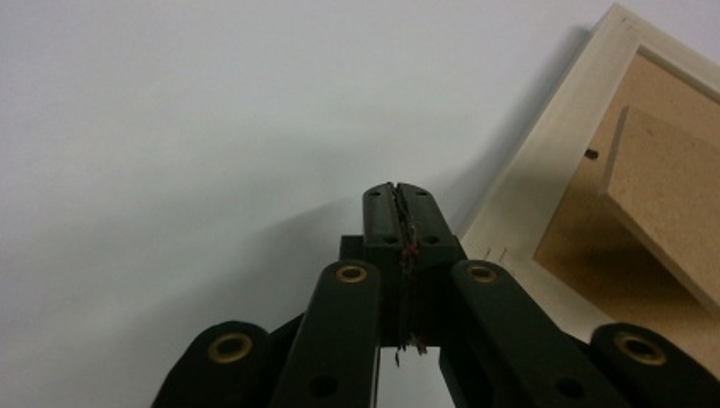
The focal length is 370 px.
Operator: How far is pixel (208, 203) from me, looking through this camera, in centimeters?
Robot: 12.8 cm
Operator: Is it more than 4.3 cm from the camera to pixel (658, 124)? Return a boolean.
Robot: True
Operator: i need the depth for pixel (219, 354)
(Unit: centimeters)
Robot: 5.7 cm
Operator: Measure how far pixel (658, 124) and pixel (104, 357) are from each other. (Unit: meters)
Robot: 0.165 m
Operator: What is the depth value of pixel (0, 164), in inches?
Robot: 4.7 in
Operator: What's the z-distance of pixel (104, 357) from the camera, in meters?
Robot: 0.102 m
